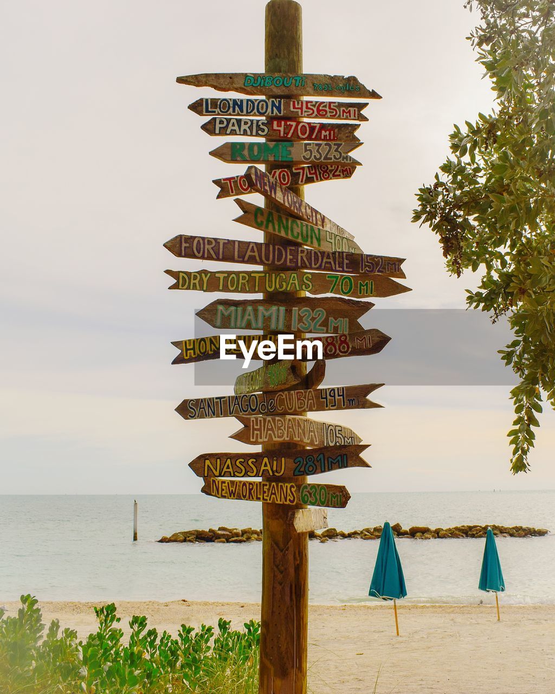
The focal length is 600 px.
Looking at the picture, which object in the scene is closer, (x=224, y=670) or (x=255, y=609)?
(x=224, y=670)

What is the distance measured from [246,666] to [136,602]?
44.7 feet

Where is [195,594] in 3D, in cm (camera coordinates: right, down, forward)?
(-351, 1063, 2588)

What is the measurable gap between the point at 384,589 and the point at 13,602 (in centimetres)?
1614

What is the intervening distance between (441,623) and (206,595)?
14602mm

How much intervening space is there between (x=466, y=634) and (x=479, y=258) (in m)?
9.84

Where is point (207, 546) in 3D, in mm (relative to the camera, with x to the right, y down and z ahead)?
(-4969, 14100, 42625)

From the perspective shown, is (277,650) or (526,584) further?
(526,584)

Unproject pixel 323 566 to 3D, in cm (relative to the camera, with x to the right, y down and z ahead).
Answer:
(247, 1169, 3203)

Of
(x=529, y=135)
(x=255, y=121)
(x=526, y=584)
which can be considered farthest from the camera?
(x=526, y=584)

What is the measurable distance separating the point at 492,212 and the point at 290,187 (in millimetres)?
2397

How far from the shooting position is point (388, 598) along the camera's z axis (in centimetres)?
1047

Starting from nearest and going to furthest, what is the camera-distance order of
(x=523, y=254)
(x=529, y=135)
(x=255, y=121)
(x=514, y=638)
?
(x=529, y=135)
(x=523, y=254)
(x=255, y=121)
(x=514, y=638)

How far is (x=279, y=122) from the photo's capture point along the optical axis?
18.0 feet

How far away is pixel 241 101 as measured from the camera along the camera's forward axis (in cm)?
546

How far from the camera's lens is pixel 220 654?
633cm

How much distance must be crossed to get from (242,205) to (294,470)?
7.61 feet

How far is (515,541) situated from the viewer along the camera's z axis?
50.8 metres

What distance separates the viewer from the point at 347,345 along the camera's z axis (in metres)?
5.34

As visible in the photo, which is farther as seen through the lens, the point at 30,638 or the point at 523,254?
the point at 30,638

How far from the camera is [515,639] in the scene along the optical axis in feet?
37.7

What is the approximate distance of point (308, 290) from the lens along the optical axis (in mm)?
5375

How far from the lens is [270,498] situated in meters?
5.11
